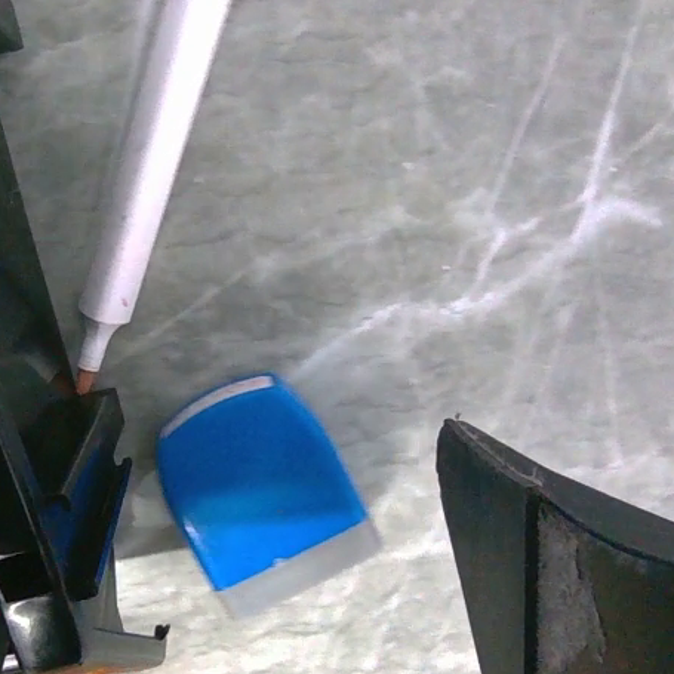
Question: If the gripper drifted off the white stick seen at (x=128, y=262) and ended up over the blue eraser seen at (x=262, y=499), which way did it drift, right or left?
Answer: right

Question: Someone meant to say 'the left one' of the white stick seen at (x=128, y=262) and the blue eraser seen at (x=262, y=499), as the camera sees them, but said 'the right one' by mistake. Which did they intend, the blue eraser seen at (x=262, y=499) or the white stick seen at (x=128, y=262)?
Answer: the white stick

